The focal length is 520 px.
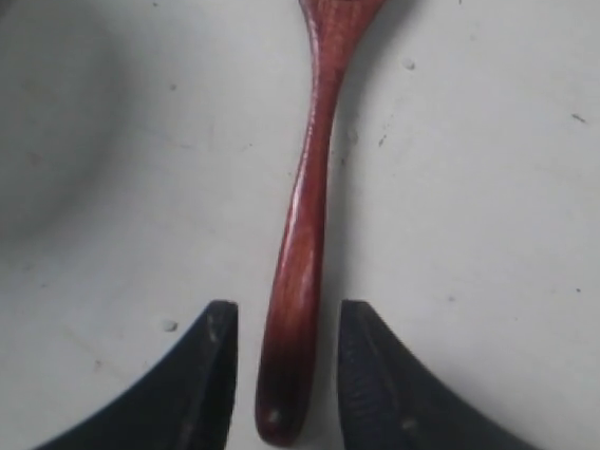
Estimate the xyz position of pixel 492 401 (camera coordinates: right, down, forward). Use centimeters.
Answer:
(5.4, 4.9, 14.9)

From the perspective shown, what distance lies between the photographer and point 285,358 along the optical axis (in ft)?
0.46

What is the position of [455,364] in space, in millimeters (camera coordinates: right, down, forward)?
(44, 39, 150)

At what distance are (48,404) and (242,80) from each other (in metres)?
0.11

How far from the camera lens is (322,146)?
0.15 m

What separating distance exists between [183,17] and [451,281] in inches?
4.61

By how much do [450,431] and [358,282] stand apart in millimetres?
83

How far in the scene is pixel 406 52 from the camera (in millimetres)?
167

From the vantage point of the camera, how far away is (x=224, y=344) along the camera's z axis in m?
0.10

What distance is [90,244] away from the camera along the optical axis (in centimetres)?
15.0

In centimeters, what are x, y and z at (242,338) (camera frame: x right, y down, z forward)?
(-1.6, 3.2, 14.8)

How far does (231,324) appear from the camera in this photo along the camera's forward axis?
10.4cm

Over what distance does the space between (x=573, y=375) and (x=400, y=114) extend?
9.0cm

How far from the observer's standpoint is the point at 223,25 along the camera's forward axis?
0.541 feet

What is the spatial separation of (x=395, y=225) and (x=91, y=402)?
0.322ft

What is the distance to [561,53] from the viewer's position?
17.0 centimetres

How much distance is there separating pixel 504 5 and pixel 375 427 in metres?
0.15

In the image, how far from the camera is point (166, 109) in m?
0.16
